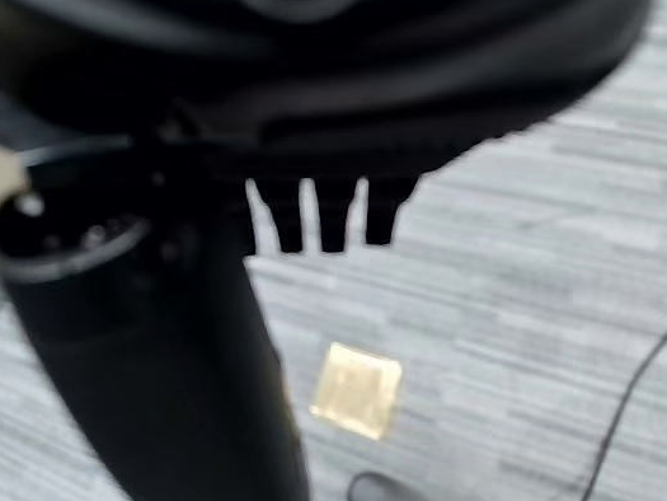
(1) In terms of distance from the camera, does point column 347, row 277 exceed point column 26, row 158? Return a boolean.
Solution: True
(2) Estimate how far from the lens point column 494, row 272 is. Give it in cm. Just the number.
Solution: 71.0
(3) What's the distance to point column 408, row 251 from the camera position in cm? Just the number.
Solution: 74.2
